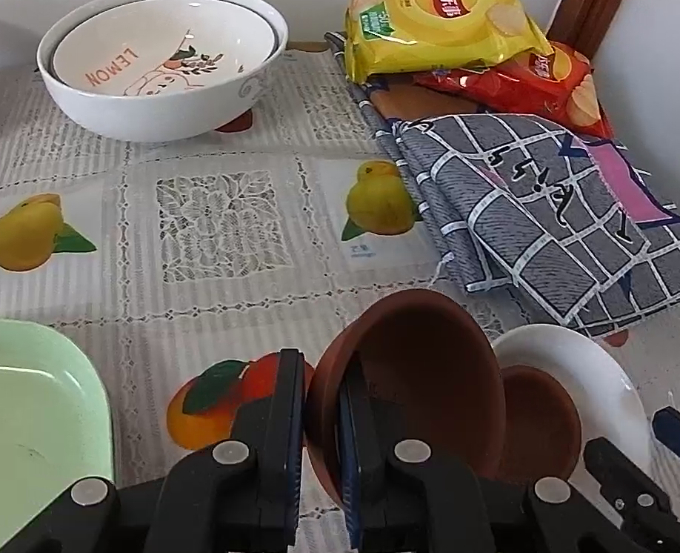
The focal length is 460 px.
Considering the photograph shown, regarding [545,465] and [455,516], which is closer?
[455,516]

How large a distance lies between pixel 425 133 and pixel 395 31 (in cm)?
11.9

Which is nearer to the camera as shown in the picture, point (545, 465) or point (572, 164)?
point (545, 465)

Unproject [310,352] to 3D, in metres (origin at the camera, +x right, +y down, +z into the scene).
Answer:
(-0.016, 0.042, 0.252)

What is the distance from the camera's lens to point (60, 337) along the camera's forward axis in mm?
180

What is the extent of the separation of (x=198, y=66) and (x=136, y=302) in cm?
22.9

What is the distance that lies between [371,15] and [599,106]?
9.65 inches

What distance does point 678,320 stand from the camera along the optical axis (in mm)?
331

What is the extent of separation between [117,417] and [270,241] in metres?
0.143

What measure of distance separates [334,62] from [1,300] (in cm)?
37.0

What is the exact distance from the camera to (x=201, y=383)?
22.9 cm

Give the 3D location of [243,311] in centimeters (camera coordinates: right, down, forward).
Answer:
(-5.5, 2.0, 25.7)

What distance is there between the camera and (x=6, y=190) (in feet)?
0.857

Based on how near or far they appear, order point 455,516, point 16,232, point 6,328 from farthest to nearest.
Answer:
point 16,232, point 6,328, point 455,516

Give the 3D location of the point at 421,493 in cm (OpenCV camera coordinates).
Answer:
(1.5, 3.8, 7.3)

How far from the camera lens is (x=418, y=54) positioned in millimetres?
358

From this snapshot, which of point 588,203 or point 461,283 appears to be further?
point 588,203

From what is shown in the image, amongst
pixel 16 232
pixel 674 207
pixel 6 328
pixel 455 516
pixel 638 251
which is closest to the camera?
pixel 455 516

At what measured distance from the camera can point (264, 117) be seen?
0.356 m

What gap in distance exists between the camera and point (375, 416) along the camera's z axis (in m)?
0.093

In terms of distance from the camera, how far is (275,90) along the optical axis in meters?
0.381

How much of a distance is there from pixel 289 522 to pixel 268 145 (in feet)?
1.003

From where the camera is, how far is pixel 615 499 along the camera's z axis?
5.70 inches
